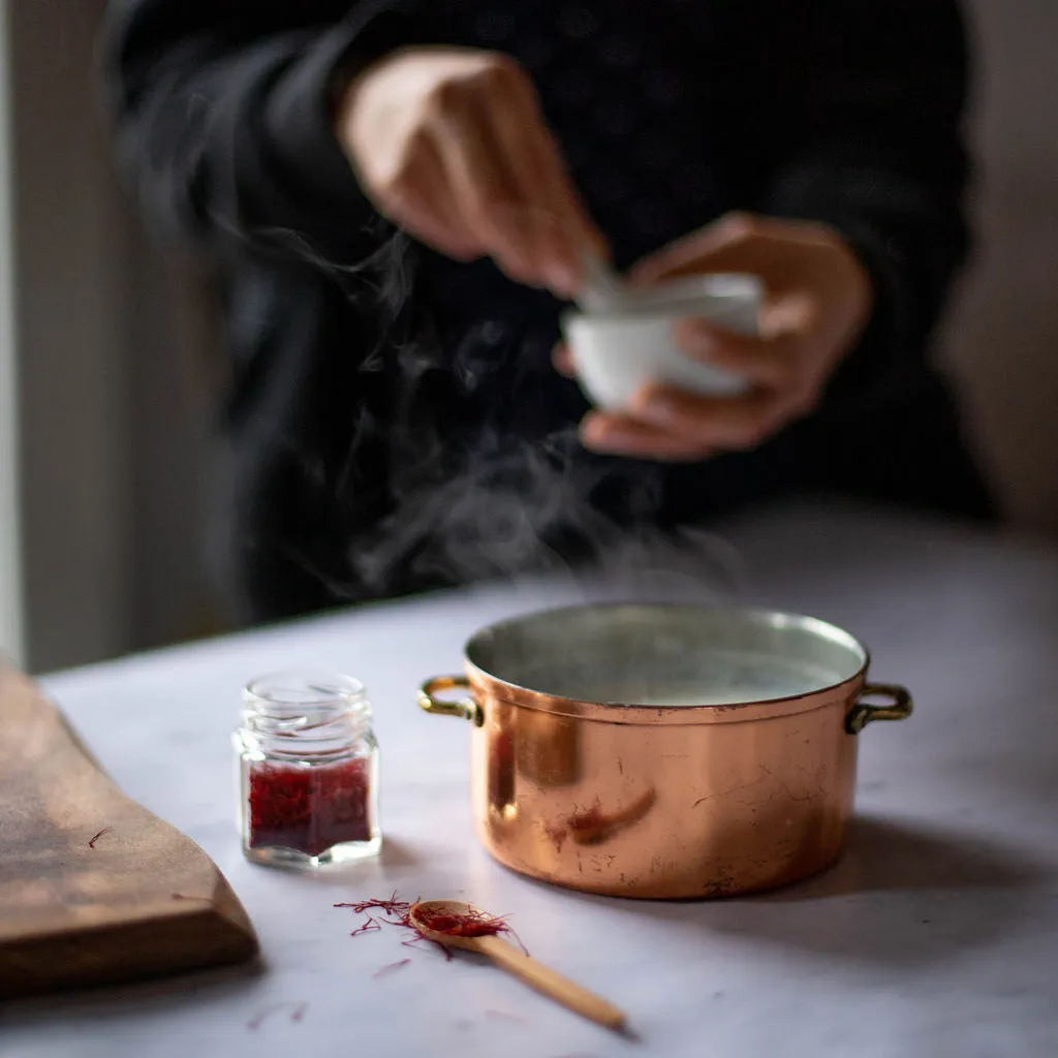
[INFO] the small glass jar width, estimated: 4.4 cm.
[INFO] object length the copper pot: 15.0 cm.
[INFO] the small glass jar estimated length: 6.2 cm.
